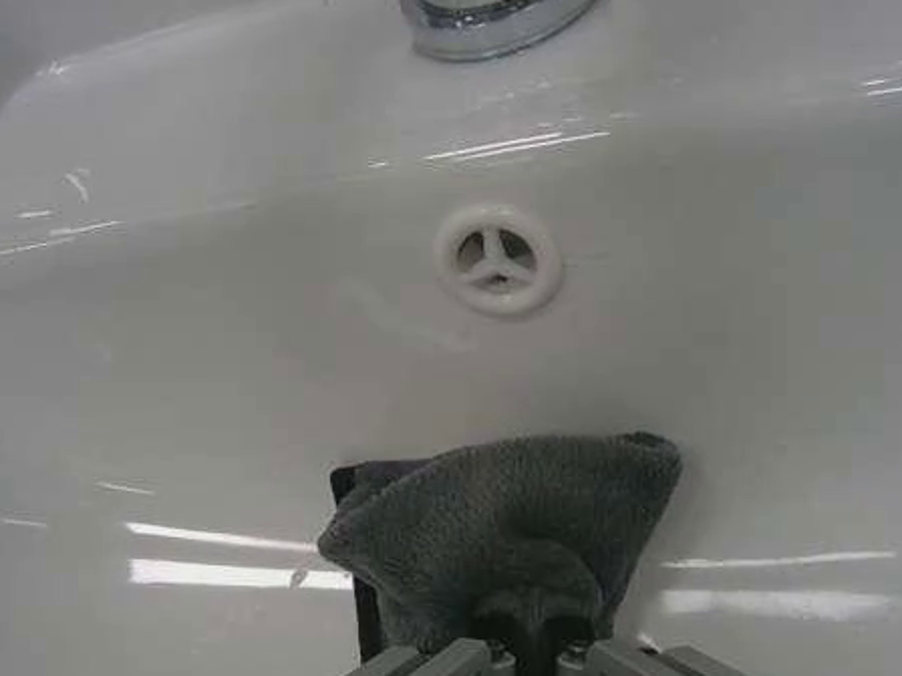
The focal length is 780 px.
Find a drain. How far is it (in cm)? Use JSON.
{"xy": [500, 264], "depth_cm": 15.7}
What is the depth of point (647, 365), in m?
0.163
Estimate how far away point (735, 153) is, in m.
0.137
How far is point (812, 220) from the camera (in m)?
0.137
